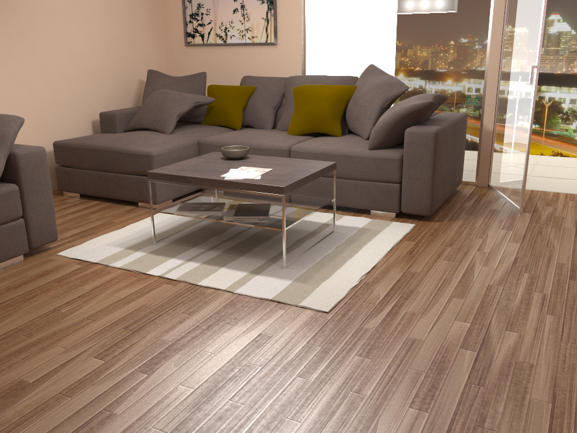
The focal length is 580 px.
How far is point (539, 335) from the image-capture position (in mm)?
2905

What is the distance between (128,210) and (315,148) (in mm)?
1774

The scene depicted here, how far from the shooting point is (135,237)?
174 inches

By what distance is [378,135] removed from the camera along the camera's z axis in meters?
4.79

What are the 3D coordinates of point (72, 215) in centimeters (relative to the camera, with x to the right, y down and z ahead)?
(-190, -1, 504)

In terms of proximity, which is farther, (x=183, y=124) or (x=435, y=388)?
(x=183, y=124)

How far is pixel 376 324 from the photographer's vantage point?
3.04 m

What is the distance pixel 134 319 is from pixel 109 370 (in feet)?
1.69

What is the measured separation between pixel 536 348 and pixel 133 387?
1.90m

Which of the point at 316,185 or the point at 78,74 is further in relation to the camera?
the point at 78,74

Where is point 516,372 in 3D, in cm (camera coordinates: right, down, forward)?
(102, 70, 258)

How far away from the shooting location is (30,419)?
2.29 m

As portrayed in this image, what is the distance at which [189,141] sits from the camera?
5479 mm

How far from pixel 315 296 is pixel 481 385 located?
1137 mm

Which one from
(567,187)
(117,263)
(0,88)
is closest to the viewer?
(117,263)

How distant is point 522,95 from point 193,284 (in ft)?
10.7

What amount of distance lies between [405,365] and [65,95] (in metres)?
4.73

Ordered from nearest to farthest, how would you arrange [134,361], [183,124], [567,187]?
[134,361]
[567,187]
[183,124]

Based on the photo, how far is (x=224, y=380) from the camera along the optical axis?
100 inches

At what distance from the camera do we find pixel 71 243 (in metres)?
4.33

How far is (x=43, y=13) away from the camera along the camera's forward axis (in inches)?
219

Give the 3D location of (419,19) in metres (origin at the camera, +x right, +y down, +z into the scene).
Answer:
(1.30, -1.95, 5.76)

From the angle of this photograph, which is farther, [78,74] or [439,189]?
[78,74]
